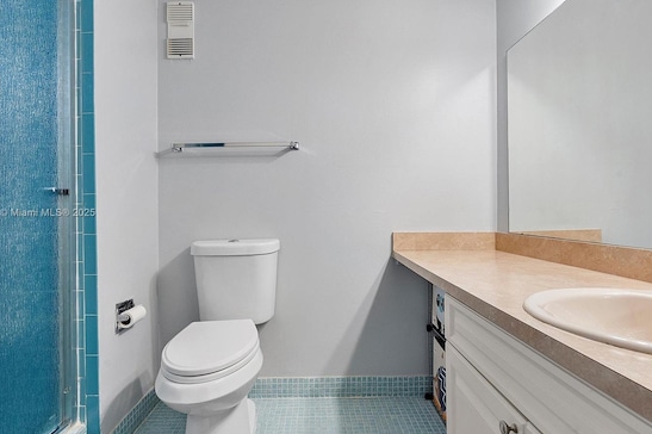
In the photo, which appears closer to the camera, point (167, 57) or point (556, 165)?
point (556, 165)

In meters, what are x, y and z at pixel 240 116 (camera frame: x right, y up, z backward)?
(-0.45, 0.52, -1.89)

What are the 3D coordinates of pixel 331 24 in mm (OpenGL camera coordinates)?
(30, 996, -1879)

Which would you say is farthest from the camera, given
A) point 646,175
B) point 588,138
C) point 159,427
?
point 159,427

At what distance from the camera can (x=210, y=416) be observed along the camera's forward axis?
1.31 metres

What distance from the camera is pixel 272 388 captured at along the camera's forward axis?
1891 mm

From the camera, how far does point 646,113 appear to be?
104 centimetres

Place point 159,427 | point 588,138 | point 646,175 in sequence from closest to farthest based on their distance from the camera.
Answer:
point 646,175 < point 588,138 < point 159,427

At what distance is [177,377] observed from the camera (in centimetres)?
120

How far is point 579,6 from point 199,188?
178 centimetres

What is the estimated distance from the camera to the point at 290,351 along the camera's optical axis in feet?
6.25

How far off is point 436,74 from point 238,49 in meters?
1.04

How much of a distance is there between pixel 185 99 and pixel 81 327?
1163 millimetres

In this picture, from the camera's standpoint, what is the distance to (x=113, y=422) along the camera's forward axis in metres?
1.47

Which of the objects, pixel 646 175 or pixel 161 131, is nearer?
pixel 646 175

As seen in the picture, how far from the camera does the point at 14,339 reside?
109 cm

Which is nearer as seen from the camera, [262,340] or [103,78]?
[103,78]

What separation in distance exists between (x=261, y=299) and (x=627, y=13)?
1715 millimetres

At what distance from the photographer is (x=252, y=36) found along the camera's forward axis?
1.88 m

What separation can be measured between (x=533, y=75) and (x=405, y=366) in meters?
1.52

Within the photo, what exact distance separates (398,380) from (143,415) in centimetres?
125

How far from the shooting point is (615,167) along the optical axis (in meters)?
1.15

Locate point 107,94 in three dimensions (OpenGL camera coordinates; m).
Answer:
(-0.87, 0.49, -1.45)
